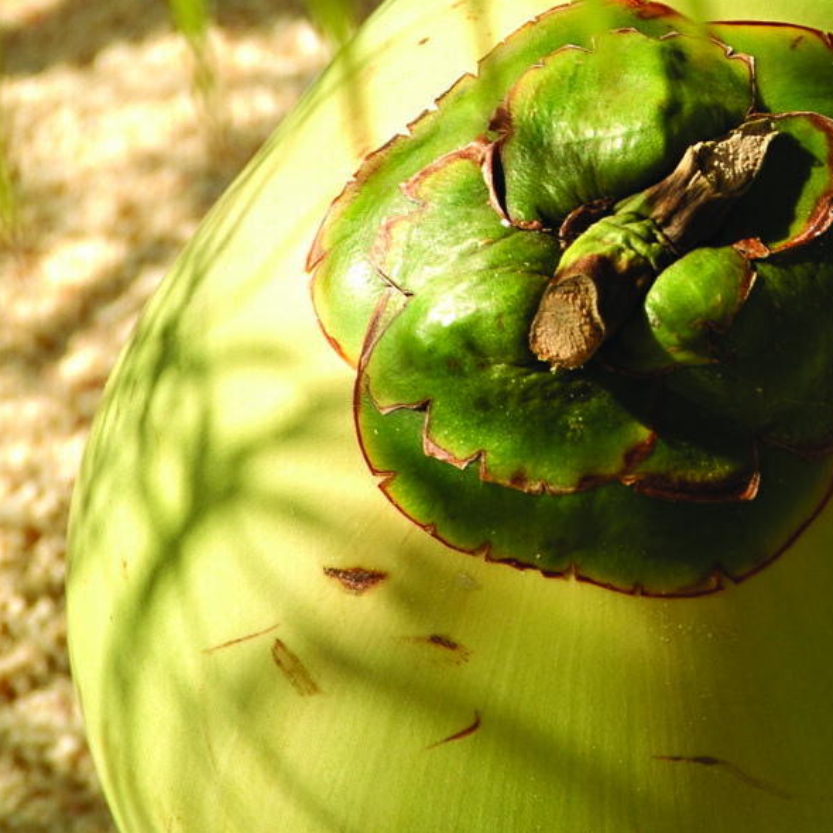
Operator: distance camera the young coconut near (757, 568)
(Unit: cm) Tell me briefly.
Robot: 39.2 centimetres from the camera.
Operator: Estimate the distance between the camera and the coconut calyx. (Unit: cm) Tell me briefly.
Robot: Around 38.7 centimetres.
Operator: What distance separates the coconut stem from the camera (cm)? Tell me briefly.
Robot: Roughly 38.9 centimetres from the viewpoint.
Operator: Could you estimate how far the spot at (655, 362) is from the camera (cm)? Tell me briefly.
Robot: Close to 38.6 centimetres.
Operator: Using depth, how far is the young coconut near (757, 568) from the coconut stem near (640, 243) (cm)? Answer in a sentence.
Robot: It's about 4.4 centimetres.
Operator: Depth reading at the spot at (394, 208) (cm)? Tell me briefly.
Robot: Roughly 41.8 centimetres.
